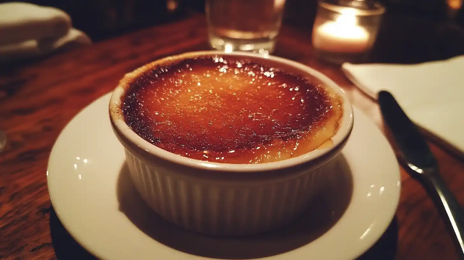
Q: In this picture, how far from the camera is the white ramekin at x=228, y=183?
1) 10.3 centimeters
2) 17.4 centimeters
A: 2
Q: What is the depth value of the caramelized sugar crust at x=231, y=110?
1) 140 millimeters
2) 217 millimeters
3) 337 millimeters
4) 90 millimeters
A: 2
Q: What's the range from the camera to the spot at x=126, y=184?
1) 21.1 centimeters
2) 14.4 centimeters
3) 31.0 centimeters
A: 1
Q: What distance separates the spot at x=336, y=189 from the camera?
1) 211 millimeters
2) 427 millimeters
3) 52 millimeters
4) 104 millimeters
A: 1
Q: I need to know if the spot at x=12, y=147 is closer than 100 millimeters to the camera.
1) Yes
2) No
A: 2
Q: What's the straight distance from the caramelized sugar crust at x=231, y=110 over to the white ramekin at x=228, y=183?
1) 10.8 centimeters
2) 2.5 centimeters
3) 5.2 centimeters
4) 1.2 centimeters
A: 3
